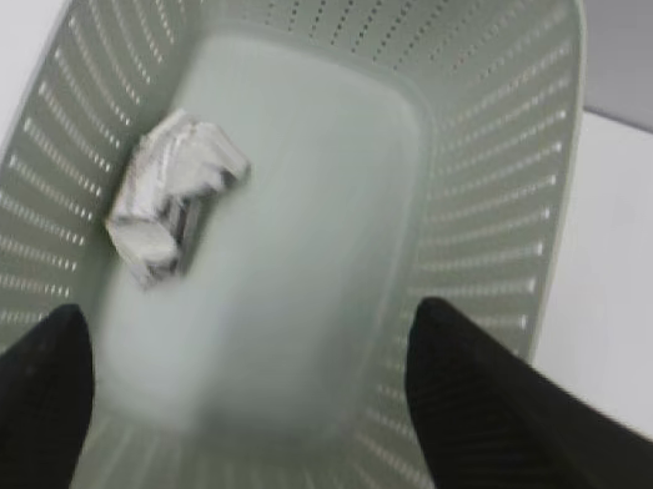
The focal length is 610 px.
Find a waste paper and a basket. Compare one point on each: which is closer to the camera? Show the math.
Waste paper: pixel (172, 195), depth ≈ 24.5 cm
Basket: pixel (483, 270), depth ≈ 19.9 cm
Depths: 19.9 < 24.5
Closer to the camera: basket
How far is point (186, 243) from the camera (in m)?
0.244
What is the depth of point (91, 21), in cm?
18.9
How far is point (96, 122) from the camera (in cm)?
21.5
